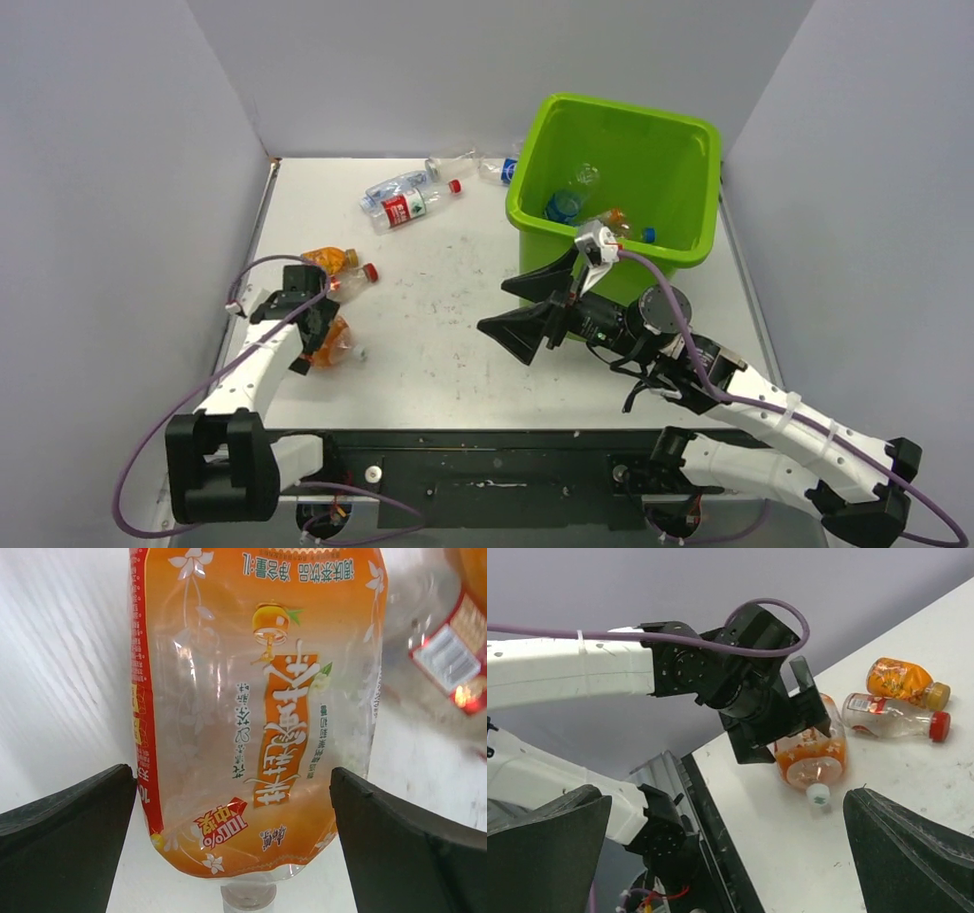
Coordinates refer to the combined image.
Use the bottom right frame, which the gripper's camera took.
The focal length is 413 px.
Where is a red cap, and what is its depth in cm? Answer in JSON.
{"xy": [939, 726], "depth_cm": 56.4}
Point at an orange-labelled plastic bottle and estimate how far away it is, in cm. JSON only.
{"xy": [806, 760], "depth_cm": 58.2}
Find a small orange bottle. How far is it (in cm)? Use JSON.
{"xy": [905, 681], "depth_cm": 61.6}
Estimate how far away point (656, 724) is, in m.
0.794
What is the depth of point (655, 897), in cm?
58.0
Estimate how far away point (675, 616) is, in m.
0.686
